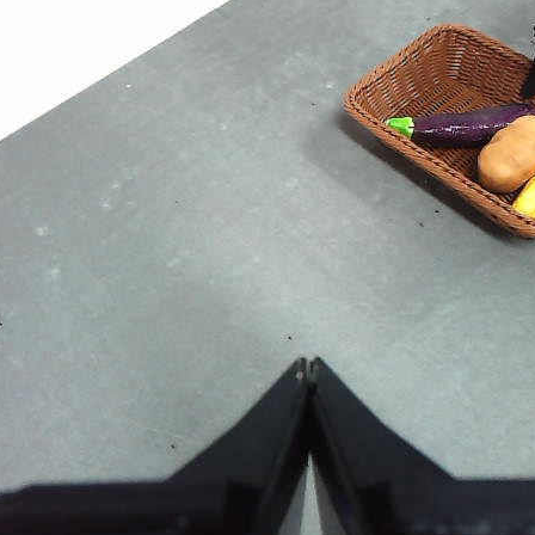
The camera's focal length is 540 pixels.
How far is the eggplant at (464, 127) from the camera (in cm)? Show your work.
True size ≈ 3.7 cm
Edges: (463, 113), (467, 146)
Size in the image = √((467 − 463)² + (146 − 113)²) = 33 px
Distance = focal length × true size / size in the image = 540 × 3.7 / 33 = 60.5 cm
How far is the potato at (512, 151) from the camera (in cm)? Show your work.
True size ≈ 5.7 cm
Edges: (497, 133), (533, 175)
Size in the image = √((533 − 497)² + (175 − 133)²) = 55 px
Distance = focal length × true size / size in the image = 540 × 5.7 / 55 = 56.0 cm
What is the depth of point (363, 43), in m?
0.770
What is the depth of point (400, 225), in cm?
59.1
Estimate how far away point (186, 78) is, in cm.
78.3
